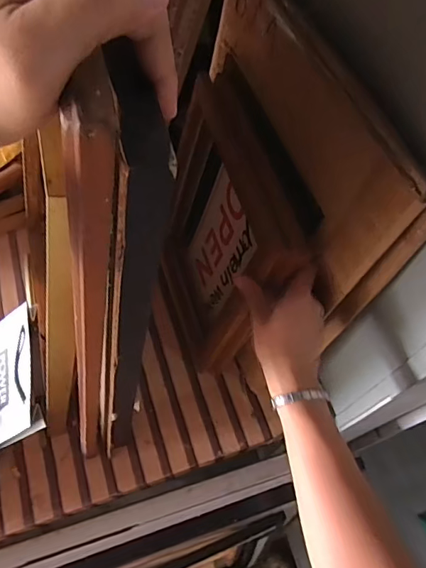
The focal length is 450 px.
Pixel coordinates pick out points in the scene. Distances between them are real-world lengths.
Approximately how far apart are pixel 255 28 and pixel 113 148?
1.382 ft

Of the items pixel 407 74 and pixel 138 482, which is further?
pixel 138 482

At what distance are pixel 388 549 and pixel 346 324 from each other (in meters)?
0.229

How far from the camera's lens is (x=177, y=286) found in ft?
2.660

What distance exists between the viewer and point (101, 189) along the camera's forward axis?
0.584ft

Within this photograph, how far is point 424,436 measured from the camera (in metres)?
1.405

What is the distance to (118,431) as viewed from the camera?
69.0cm

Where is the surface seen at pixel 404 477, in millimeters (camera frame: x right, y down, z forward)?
(631, 638, 1483)

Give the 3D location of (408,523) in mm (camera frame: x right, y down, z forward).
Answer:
(639, 783, 1470)

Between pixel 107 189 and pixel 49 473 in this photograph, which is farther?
pixel 49 473

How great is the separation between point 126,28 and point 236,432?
25.23 inches

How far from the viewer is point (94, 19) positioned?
142 millimetres

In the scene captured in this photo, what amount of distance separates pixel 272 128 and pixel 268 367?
0.275m

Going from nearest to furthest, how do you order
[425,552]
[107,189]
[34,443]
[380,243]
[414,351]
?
1. [107,189]
2. [380,243]
3. [414,351]
4. [34,443]
5. [425,552]

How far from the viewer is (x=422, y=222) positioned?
1.223 ft

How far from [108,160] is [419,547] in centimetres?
168.3

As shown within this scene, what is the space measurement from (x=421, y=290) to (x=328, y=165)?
0.149 m

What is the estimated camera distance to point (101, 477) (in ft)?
2.197

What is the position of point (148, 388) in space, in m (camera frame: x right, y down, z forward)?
(-0.105, 0.172, 0.738)

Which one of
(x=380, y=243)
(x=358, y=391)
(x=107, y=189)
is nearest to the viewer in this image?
(x=107, y=189)

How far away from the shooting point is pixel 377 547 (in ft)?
1.220

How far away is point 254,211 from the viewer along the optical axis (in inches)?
19.45

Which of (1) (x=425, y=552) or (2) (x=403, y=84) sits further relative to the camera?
(1) (x=425, y=552)
